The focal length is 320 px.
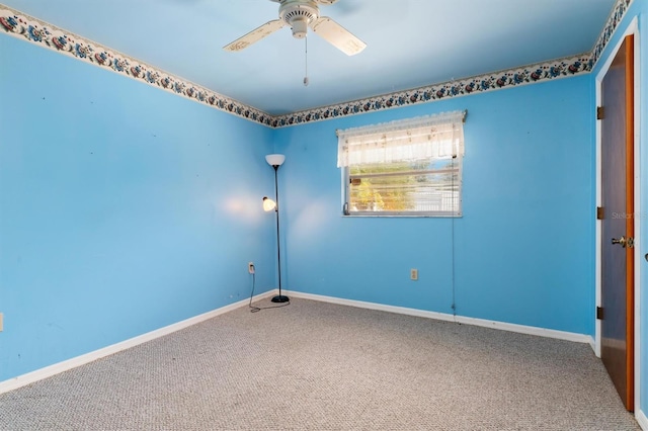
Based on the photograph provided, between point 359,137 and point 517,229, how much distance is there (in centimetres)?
181

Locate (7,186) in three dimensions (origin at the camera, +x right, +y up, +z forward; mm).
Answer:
(-1921, 175, 1940)

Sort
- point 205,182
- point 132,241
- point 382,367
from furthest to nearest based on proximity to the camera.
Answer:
point 205,182 → point 132,241 → point 382,367

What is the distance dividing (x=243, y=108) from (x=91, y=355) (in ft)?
8.95

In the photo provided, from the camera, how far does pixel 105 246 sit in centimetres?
242

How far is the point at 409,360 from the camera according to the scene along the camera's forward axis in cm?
230

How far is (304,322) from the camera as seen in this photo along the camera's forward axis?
3.11m

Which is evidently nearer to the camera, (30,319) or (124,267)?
(30,319)

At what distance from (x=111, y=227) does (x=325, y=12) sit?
85.7 inches

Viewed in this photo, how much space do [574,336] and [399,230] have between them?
1.68 m

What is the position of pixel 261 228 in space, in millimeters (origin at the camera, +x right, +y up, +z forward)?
(-771, -157, 3959)

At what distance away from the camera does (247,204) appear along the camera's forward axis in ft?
12.3

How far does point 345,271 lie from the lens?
3.70m

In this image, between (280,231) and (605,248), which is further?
(280,231)

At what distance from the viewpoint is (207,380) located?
205 centimetres

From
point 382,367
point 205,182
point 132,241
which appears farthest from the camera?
point 205,182

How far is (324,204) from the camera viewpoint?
3.82 meters

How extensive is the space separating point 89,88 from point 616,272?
12.2 ft

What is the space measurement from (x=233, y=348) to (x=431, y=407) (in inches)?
60.0

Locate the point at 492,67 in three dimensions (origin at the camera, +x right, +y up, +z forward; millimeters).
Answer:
(1455, 1280, 2758)

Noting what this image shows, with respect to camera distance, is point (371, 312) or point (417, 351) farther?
point (371, 312)

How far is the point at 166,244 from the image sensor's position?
112 inches

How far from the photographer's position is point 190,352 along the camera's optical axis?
247 cm
